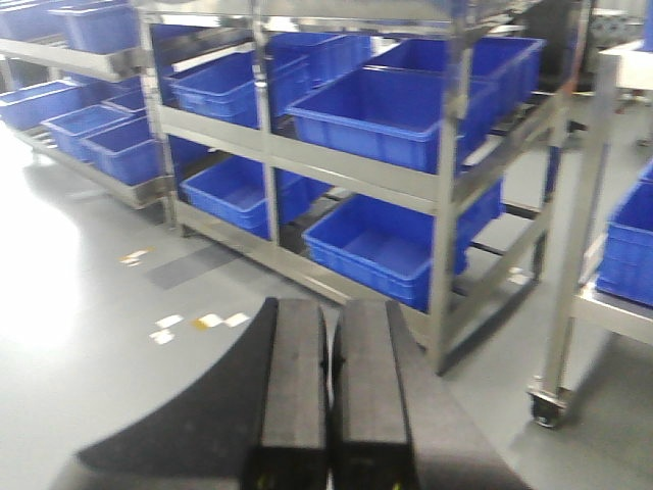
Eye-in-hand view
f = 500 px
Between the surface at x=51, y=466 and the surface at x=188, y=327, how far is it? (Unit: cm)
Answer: 54.8 cm.
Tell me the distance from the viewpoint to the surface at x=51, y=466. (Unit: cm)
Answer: 118.0 cm.
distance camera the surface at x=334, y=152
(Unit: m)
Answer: 1.386 m.
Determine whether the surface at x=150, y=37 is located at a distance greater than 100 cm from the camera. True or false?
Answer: True.
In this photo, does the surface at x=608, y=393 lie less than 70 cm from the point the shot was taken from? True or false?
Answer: False.
